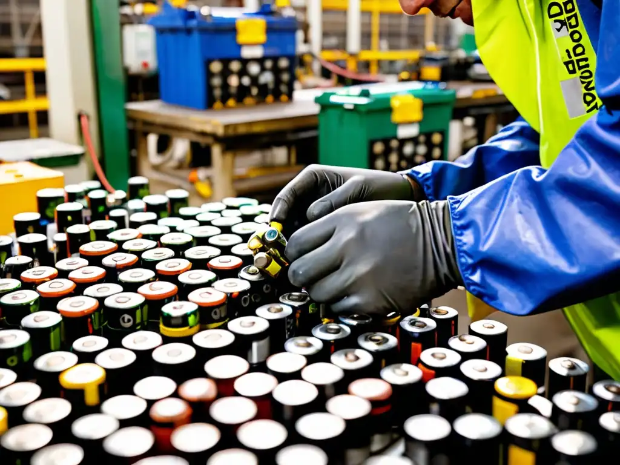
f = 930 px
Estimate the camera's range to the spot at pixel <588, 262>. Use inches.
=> 34.7 in
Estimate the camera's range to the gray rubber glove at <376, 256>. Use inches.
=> 36.5 in
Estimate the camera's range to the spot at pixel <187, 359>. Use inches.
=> 34.5 in
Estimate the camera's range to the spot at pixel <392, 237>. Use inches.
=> 36.5 in
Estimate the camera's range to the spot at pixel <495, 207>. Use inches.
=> 36.1 in
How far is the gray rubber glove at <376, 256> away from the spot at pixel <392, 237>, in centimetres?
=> 2.5 cm
